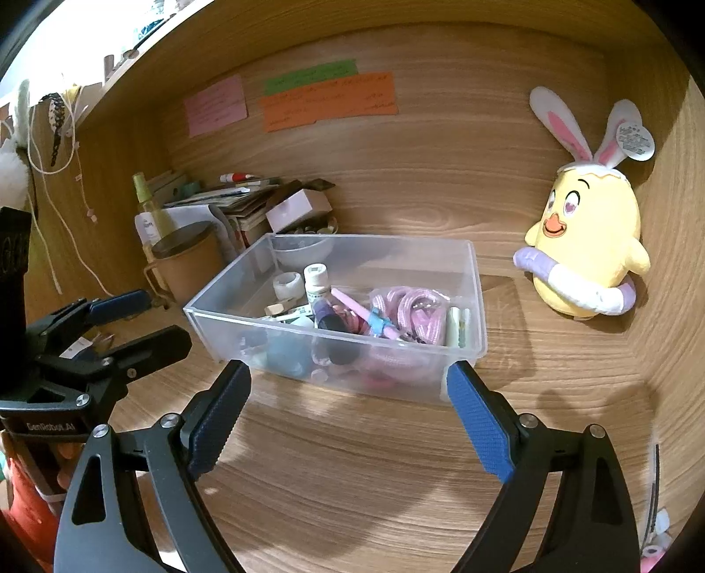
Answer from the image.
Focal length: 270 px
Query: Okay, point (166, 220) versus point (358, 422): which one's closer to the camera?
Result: point (358, 422)
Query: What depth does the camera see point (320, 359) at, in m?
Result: 0.207 m
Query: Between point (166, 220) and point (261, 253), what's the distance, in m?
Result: 0.172 m
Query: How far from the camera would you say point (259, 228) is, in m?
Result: 0.381 m
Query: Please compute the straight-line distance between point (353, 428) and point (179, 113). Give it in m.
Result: 0.601 m
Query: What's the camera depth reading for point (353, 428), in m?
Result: 0.199 m
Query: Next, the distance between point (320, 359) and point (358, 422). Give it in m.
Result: 0.061 m
